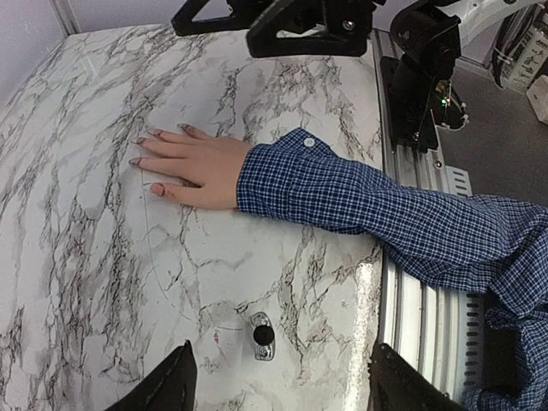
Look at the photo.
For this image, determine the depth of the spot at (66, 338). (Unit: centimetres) roughly 22.3 centimetres
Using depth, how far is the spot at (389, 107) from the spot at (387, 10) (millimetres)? roughly 265 millimetres
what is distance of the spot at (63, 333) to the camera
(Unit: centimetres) roughly 22.5 centimetres
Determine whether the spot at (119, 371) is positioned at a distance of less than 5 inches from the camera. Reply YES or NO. NO
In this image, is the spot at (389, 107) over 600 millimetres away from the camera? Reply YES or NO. NO
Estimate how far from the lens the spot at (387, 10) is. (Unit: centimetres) roughly 44.4 centimetres
